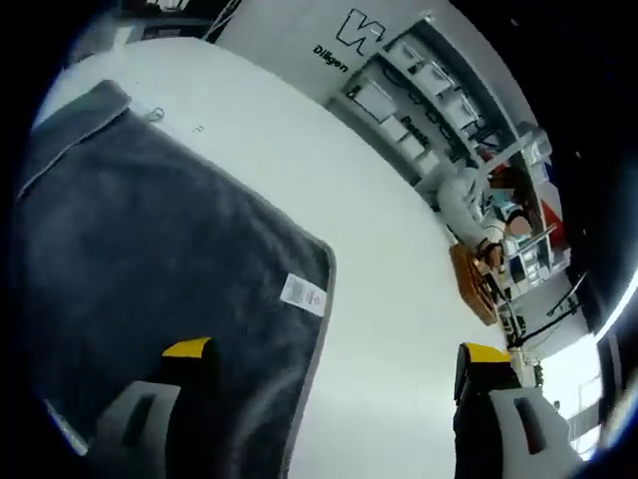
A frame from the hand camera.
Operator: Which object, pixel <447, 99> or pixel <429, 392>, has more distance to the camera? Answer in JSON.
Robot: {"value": "pixel <447, 99>"}
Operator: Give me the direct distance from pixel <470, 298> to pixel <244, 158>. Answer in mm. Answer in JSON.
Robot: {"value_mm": 750}
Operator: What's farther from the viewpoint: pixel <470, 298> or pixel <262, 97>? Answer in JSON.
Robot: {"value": "pixel <470, 298>"}
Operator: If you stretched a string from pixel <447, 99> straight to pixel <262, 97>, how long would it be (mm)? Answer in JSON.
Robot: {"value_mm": 1786}
